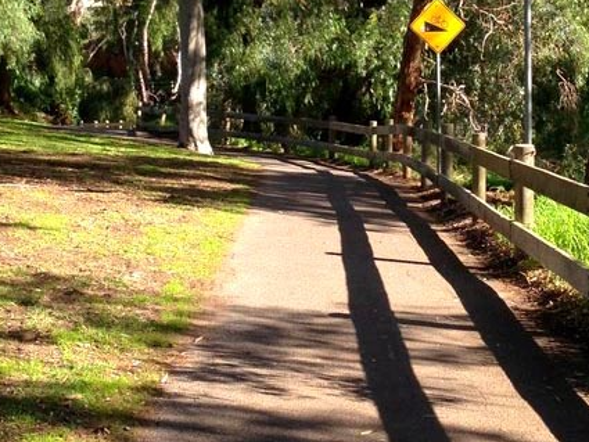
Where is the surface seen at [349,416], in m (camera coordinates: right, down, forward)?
(0.29, 1.04, 6.28)

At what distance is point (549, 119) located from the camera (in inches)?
1264

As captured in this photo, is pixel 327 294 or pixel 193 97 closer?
pixel 327 294

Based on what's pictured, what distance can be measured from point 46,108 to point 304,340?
146 feet

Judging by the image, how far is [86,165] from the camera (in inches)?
728

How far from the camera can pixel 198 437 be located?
5885 millimetres

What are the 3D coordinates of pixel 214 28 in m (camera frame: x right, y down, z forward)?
(-2.26, -5.41, 32.71)

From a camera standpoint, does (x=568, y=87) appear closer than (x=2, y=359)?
No

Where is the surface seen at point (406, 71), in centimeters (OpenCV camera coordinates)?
(251, -334, 2601)

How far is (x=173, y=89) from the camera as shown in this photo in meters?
54.9

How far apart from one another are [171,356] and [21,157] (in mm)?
12077

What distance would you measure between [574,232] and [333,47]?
70.8 feet

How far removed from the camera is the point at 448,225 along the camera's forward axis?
14.4 m

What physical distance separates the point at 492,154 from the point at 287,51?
19.8 meters

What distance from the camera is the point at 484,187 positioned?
1336 centimetres

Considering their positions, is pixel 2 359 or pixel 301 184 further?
pixel 301 184

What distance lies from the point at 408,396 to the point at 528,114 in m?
7.32

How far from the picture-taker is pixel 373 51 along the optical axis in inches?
1235

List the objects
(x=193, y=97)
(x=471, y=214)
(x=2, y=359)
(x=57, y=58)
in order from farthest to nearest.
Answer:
(x=57, y=58), (x=193, y=97), (x=471, y=214), (x=2, y=359)

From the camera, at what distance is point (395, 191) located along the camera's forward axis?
19199 mm

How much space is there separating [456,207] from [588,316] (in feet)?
23.6

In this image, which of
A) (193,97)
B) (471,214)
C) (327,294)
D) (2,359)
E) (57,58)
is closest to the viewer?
(2,359)

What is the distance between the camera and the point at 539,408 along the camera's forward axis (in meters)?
6.49
